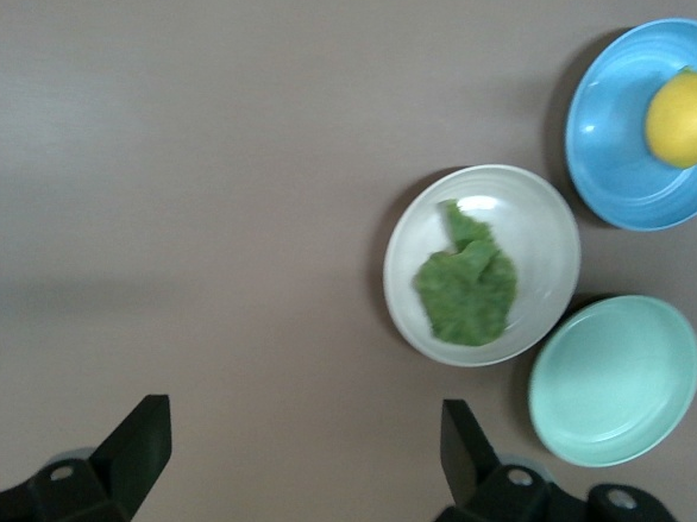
Would the lemon remain out ahead of the end effector after it moves 5.4 in forward? Format: JSON
Answer:
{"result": true}
How far sideways must you move the gripper to be aligned with the lemon in inches? Format: JSON Use signs: + is right.
Answer:
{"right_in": 12.8}
Looking at this wrist-camera photo, should the end effector go up or down to be pointed right at the lemon? Format: JSON
Answer:
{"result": "up"}
